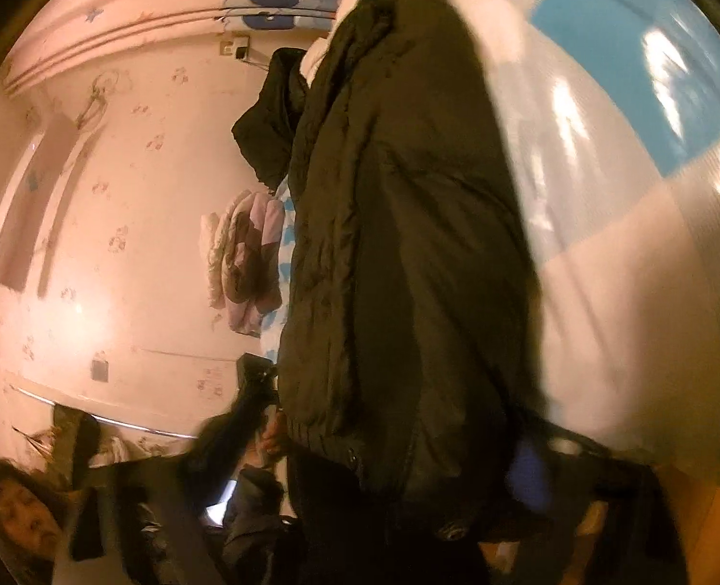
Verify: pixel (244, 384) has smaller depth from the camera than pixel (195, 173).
Yes
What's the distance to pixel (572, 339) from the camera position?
63 mm
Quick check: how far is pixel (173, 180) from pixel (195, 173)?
110 mm
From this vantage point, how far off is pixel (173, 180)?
1075 mm
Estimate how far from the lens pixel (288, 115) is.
939 mm
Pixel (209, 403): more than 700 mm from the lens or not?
Yes
